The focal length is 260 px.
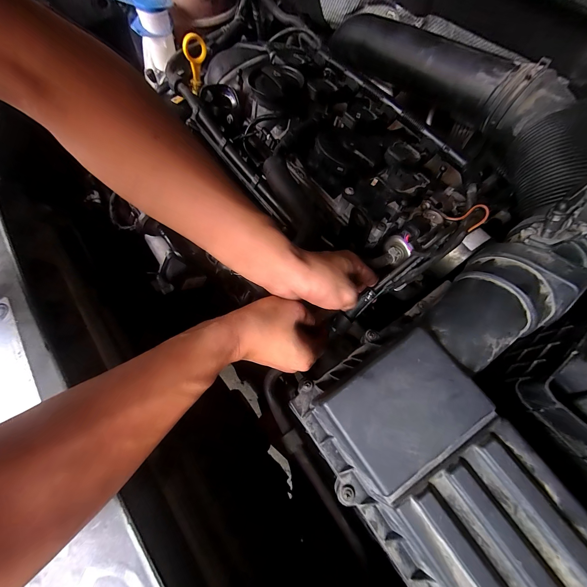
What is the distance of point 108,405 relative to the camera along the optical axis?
0.170 meters

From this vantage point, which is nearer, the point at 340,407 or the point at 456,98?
the point at 340,407

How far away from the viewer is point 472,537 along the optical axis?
18.3 centimetres

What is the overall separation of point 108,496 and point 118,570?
8.7 centimetres

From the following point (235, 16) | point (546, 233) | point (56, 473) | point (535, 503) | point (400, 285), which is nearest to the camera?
point (56, 473)

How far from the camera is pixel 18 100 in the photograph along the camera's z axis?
183 millimetres

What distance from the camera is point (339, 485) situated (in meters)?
0.242

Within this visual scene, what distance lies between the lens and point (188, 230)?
230mm

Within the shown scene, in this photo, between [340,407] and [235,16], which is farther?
[235,16]

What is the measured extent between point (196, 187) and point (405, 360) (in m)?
0.221

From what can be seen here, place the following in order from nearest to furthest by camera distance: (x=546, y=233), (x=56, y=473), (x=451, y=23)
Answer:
(x=56, y=473) → (x=546, y=233) → (x=451, y=23)

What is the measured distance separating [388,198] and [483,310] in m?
0.166

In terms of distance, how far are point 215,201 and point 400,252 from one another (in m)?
0.248

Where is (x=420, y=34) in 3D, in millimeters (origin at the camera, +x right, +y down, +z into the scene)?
(199, -407, 407)

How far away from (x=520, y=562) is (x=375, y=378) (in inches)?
5.61

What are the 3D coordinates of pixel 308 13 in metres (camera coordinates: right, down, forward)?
(0.032, -0.615, 0.568)

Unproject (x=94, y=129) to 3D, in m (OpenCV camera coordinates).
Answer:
(-0.143, -0.118, 0.187)

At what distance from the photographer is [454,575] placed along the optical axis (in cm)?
18.0

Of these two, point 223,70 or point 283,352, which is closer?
point 283,352

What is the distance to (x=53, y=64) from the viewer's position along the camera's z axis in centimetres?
17.3

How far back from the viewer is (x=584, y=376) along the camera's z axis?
0.738 ft

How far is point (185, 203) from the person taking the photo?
8.35 inches

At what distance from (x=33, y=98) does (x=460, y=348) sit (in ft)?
1.220
